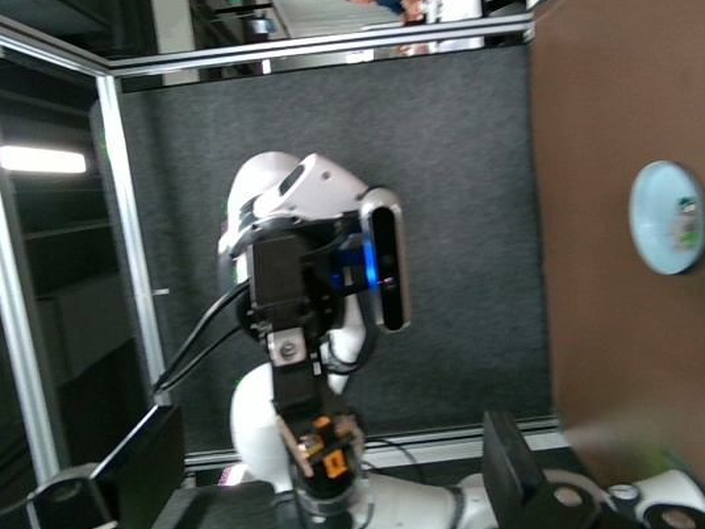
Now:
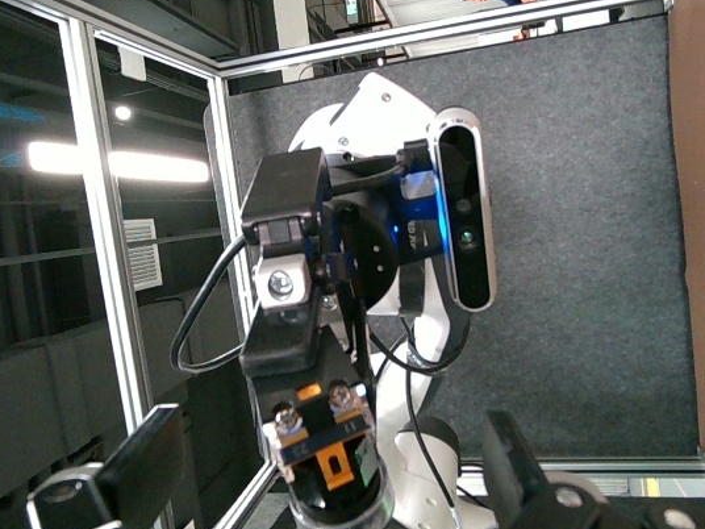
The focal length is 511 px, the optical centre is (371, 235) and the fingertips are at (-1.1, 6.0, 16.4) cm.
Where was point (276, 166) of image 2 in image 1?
[269, 256]
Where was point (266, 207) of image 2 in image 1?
[272, 295]
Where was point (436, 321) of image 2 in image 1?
[353, 332]
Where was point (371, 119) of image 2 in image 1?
[314, 192]
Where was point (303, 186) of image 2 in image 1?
[293, 276]
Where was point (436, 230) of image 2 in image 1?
[362, 273]
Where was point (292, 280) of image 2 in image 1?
[296, 347]
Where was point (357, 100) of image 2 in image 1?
[304, 179]
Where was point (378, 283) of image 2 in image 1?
[327, 322]
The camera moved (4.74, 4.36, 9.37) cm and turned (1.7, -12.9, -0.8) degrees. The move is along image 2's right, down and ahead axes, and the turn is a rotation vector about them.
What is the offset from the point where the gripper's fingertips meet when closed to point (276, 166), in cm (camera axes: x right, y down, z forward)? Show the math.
Same point in image 1: (269, 256)
Lens distortion: small
Corrected for the turn = (269, 256) rotated by (-1.7, 12.9, 0.8) degrees = (385, 270)
Parallax in x = 385 - 276 = 109 px
Pixels from centre = 385 - 371 = 14 px
Depth = (focal length · move right - pixels from centre · move ahead) / parallax = (511 · 4.74 - 14 · 9.37) / 109 = (2422.14 - 131.18) / 109 = 2290.96 / 109 = 21.0 cm
Right of the camera = (x - centre x) · depth / focal length = (276 - 371) · 21.0 / 511 = -3.9 cm
Down from the camera = (y - centre y) · depth / focal length = (166 - 235) · 21.0 / 511 = -2.8 cm
From the fingertips = (right, down, depth) - fingertips = (-3.9, -2.8, 21.0) - (-1.1, 6.0, 16.4) = (-2.8, -8.8, 4.6) cm
Is that point where the fingertips would close? no
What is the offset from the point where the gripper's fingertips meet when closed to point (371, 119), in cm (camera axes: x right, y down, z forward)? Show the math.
Same point in image 1: (314, 192)
Lens distortion: small
Corrected for the turn = (314, 192) rotated by (-1.7, 12.9, 0.8) degrees = (430, 207)
Parallax in y = 207 - 119 = 88 px
Pixels from centre = 207 - 235 = -28 px
Depth = (focal length · move down - pixels from centre · move ahead) / parallax = (511 · 4.36 - (-28) · 9.37) / 88 = (2227.96 - (-262.36)) / 88 = 2490.32 / 88 = 28.3 cm
Right of the camera = (x - centre x) · depth / focal length = (371 - 371) · 28.3 / 511 = 0.0 cm
Down from the camera = (y - centre y) · depth / focal length = (119 - 235) · 28.3 / 511 = -6.4 cm
From the fingertips = (right, down, depth) - fingertips = (0.0, -6.4, 28.3) - (-1.1, 6.0, 16.4) = (1.1, -12.4, 11.9) cm
Is that point where the fingertips would close? no
